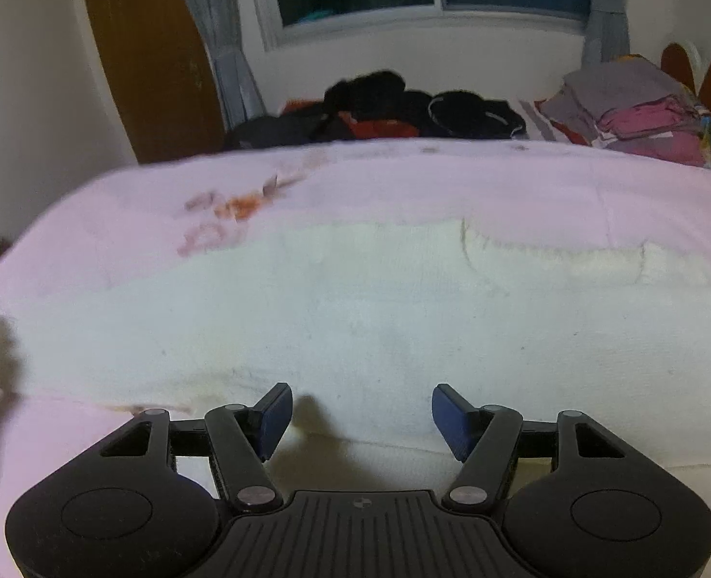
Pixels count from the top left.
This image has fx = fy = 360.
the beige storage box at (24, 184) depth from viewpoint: no beige storage box in view
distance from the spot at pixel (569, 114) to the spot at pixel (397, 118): 73.5 cm
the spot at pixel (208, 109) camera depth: 182.3 cm
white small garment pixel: (362, 308)
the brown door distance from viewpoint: 165.8 cm
